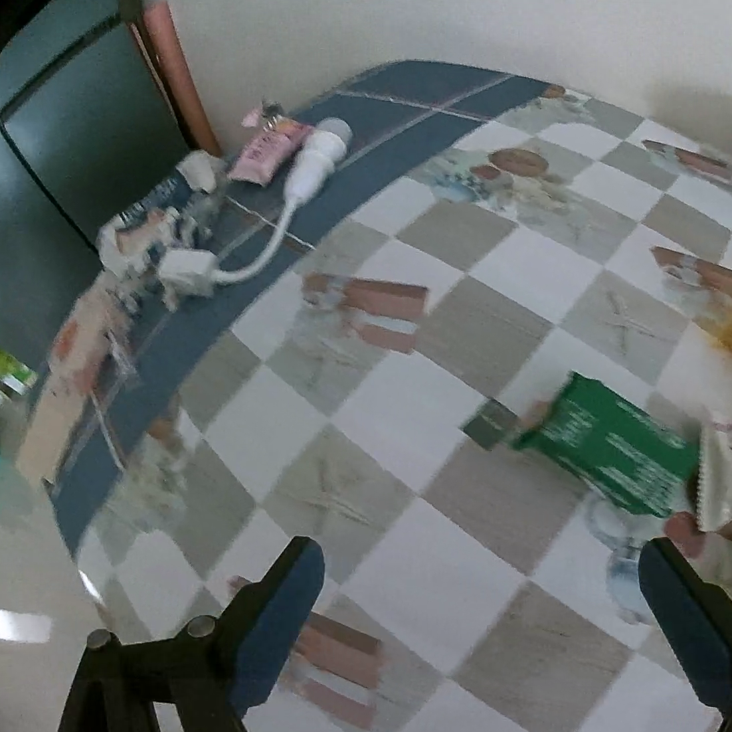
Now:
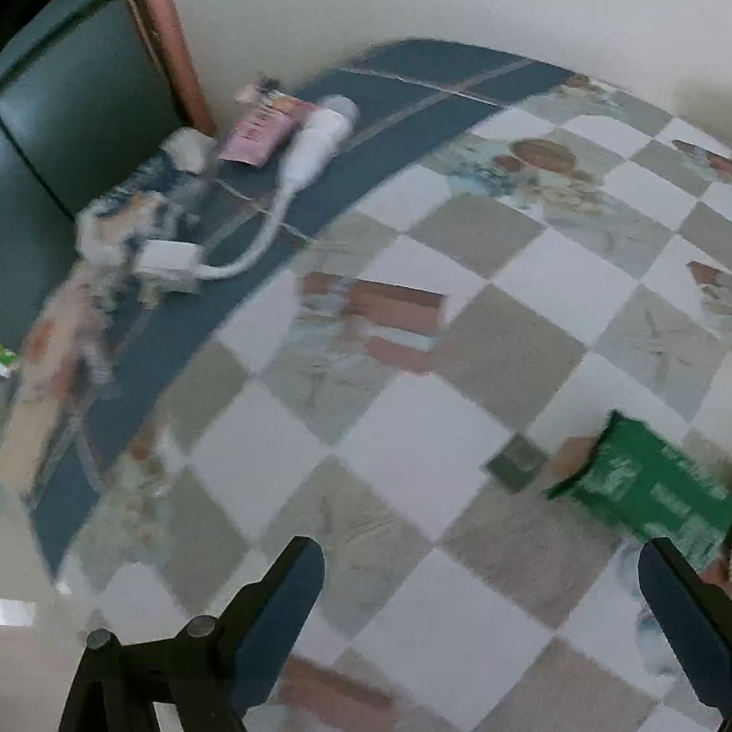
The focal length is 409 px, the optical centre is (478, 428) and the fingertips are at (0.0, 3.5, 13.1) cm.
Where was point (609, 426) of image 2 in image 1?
[568, 385]
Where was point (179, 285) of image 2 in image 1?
[196, 289]
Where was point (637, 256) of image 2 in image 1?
[601, 244]
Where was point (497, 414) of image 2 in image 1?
[473, 383]
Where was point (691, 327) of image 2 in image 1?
[653, 303]
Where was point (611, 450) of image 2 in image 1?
[570, 404]
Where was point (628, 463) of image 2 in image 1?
[586, 415]
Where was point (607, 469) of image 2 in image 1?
[566, 420]
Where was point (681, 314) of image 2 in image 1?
[643, 293]
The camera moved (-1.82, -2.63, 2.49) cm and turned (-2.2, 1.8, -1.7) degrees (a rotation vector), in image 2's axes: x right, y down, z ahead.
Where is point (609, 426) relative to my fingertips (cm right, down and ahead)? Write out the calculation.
Same point in image 1: (568, 385)
Lens distortion: small
Corrected for the turn = (568, 385) rotated by (2.2, -1.8, 1.7) degrees = (556, 372)
Parallax in y = 372 − 426 = -54 px
Pixels from centre = 372 − 428 = -56 px
Depth = (focal length × move down − pixels from centre × move ahead) ÷ parallax = (409 × (-2.63) − (-56) × 2.49) ÷ (-54) = (-1075.67 − (-139.44)) ÷ (-54) = -936.23 ÷ (-54) = 17.3 cm
Right of the camera ≈ 5.8 cm
Down from the camera ≈ -0.1 cm
Offset = (right, down, depth) − fingertips = (5.8, -0.1, 17.3) − (0.0, 3.5, 13.1) = (5.8, -3.6, 4.2) cm
Between the fingers? no
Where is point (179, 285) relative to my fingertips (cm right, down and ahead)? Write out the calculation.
Same point in image 1: (196, 289)
Lens distortion: too large to triangulate
Depth ≈ 21.2 cm
Right of the camera ≈ -20.5 cm
Down from the camera ≈ -9.8 cm
Offset = (right, down, depth) − fingertips = (-20.5, -9.8, 21.2) − (0.0, 3.5, 13.1) = (-20.5, -13.3, 8.1) cm
Between the fingers? no
